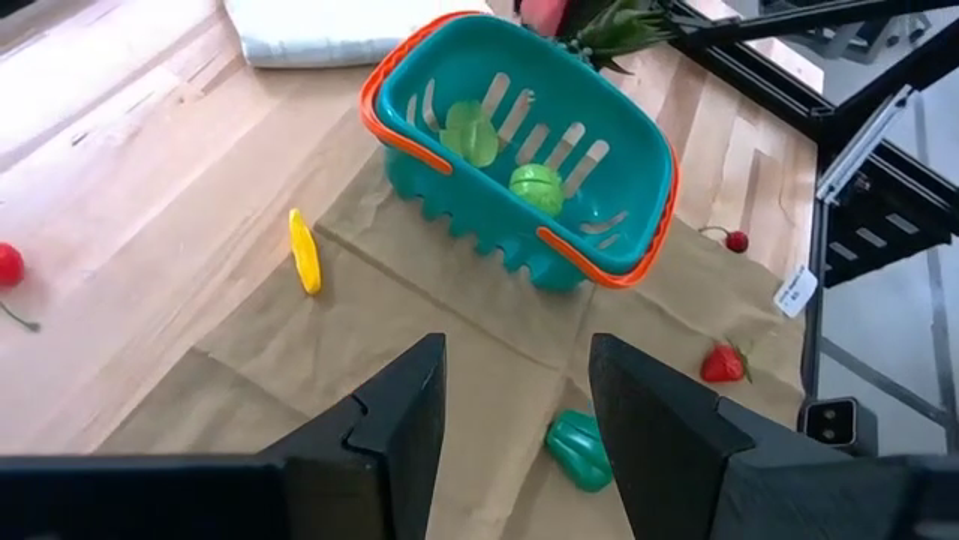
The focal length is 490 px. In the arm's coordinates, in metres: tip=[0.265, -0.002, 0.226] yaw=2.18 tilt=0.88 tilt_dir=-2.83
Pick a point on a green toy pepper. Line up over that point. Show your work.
Green toy pepper: pixel (574, 443)
Going straight down, the gripper lands at: (379, 467)
Offset right in the image ≈ 0.129 m
Offset up in the image ≈ 0.016 m
Image right, in the arm's axes = (cos(yaw), sin(yaw)) = (cos(2.18), sin(2.18)) = (-0.572, 0.820)
Image up, in the arm's axes = (-sin(yaw), cos(yaw)) = (-0.820, -0.572)
Move = offset right · image right + offset up · image up = 0.129 · (-0.572, 0.820) + 0.016 · (-0.820, -0.572) = (-0.087, 0.097) m
Target = tip + move = (0.265, -0.002) + (-0.087, 0.097) = (0.178, 0.095) m
Distance to move = √((-0.087)² + 0.097²) = 0.130 m
Lined up already (within 0.02 m)? 0.130 ≥ 0.02, so no
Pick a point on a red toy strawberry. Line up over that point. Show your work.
Red toy strawberry: pixel (724, 368)
Going straight down, the gripper lands at: (379, 467)
Offset right in the image ≈ 0.281 m
Offset up in the image ≈ 0.084 m
Image right, in the arm's axes = (cos(yaw), sin(yaw)) = (cos(2.18), sin(2.18)) = (-0.572, 0.820)
Image up, in the arm's axes = (-sin(yaw), cos(yaw)) = (-0.820, -0.572)
Move = offset right · image right + offset up · image up = 0.281 · (-0.572, 0.820) + 0.084 · (-0.820, -0.572) = (-0.230, 0.182) m
Target = tip + move = (0.265, -0.002) + (-0.230, 0.182) = (0.035, 0.180) m
Distance to move = √((-0.230)² + 0.182²) = 0.293 m
Lined up already (within 0.02 m)? 0.293 ≥ 0.02, so no
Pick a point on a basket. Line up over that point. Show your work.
Basket: pixel (571, 126)
Going straight down, the gripper lands at: (379, 467)
Offset right in the image ≈ 0.134 m
Offset up in the image ≈ 0.277 m
Image right, in the arm's axes = (cos(yaw), sin(yaw)) = (cos(2.18), sin(2.18)) = (-0.572, 0.820)
Image up, in the arm's axes = (-sin(yaw), cos(yaw)) = (-0.820, -0.572)
Move = offset right · image right + offset up · image up = 0.134 · (-0.572, 0.820) + 0.277 · (-0.820, -0.572) = (-0.304, -0.049) m
Target = tip + move = (0.265, -0.002) + (-0.304, -0.049) = (-0.039, -0.051) m
Distance to move = √((-0.304)² + (-0.049)²) = 0.308 m
Lined up already (within 0.02 m)? 0.308 ≥ 0.02, so no
